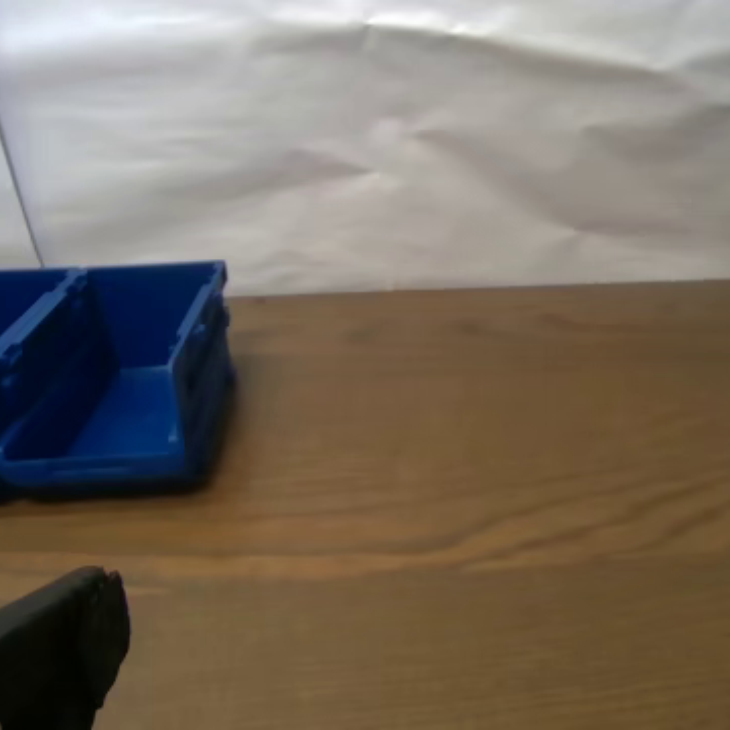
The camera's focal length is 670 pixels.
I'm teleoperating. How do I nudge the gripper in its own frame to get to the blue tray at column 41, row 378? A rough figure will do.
Left: 23 cm, down: 11 cm and forward: 25 cm.

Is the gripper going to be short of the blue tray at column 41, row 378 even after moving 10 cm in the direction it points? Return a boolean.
True

